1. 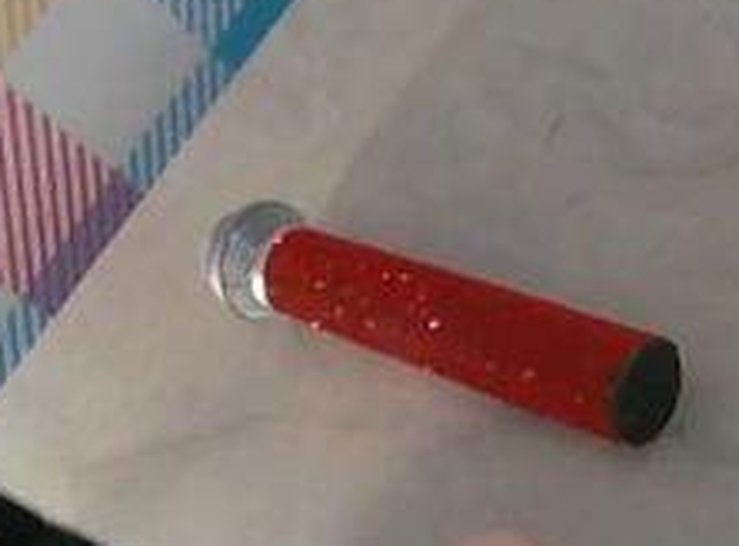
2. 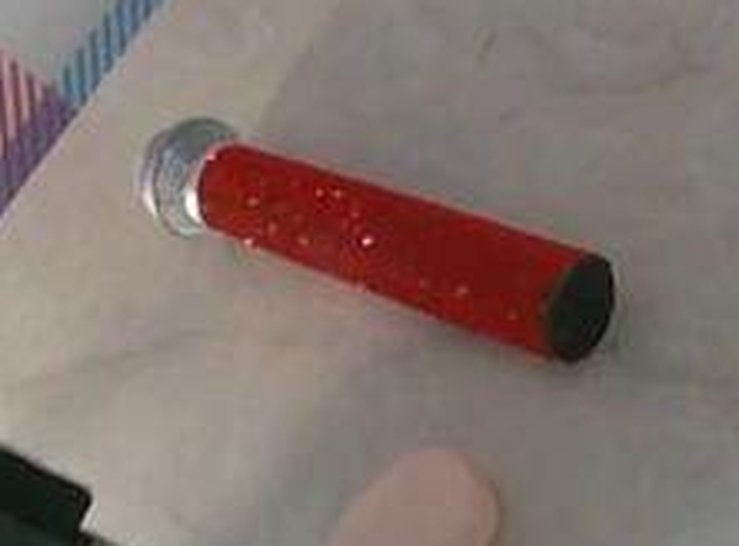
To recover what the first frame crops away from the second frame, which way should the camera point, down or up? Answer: Down.
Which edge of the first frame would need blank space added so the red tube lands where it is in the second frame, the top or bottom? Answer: Bottom.
